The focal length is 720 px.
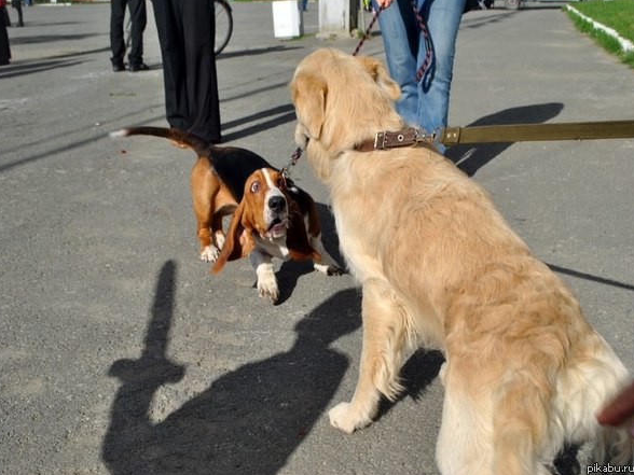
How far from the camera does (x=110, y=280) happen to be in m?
4.39

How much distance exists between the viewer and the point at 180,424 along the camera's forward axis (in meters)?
3.01

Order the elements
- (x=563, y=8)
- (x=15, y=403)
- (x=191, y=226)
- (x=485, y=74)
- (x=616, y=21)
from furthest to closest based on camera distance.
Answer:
(x=563, y=8)
(x=616, y=21)
(x=485, y=74)
(x=191, y=226)
(x=15, y=403)

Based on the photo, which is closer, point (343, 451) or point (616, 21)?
point (343, 451)

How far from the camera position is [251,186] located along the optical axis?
410cm

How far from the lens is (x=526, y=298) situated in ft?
7.25

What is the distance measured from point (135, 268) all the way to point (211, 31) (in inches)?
131

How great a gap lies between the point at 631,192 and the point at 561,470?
3533 millimetres

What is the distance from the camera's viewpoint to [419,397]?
10.4ft

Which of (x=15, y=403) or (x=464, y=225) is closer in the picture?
(x=464, y=225)

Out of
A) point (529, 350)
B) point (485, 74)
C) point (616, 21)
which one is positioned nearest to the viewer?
point (529, 350)

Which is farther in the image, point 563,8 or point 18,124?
point 563,8

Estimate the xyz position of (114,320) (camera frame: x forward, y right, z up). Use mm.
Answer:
(3890, -1094, -449)

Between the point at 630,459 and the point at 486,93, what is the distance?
27.1 feet

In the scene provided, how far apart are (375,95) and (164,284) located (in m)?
1.90

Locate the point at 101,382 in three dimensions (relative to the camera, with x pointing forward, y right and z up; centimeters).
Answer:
(332, -99, -67)

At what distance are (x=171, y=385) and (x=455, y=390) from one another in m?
1.59

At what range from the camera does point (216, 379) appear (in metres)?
3.33

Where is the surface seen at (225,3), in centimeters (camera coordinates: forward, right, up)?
(1493, -189, 486)

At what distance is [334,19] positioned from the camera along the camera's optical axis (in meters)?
16.1

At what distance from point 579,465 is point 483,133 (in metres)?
1.37

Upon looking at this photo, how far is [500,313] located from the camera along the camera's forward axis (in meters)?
2.16

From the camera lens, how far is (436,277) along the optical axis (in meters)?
2.41
